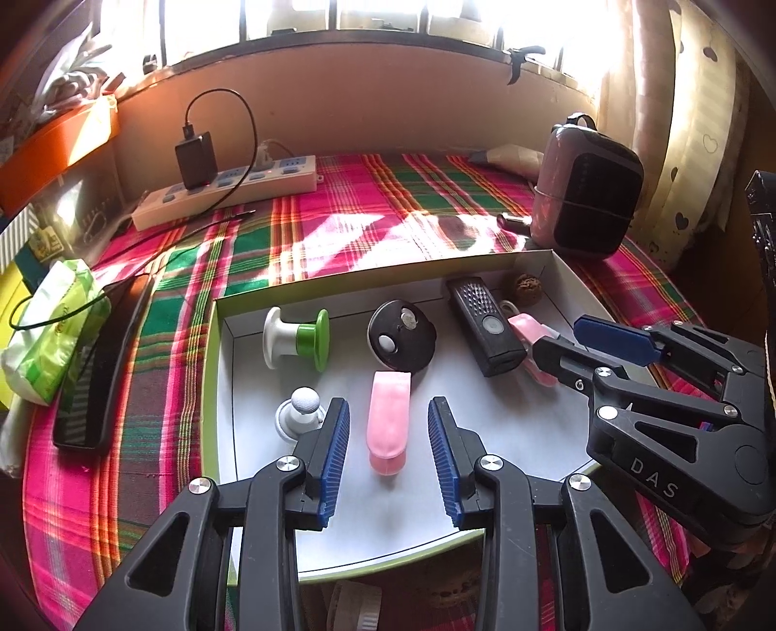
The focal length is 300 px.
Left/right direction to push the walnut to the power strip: left.
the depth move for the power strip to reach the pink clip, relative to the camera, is closer
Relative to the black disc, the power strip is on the left in the image.
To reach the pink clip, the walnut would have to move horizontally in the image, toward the left.
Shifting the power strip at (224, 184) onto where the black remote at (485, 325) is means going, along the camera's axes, 249 millimeters to the right, 168 millimeters down and 118 millimeters back.
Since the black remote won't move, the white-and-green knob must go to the right in the image to meet it.
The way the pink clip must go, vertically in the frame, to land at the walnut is up.
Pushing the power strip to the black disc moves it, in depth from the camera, closer
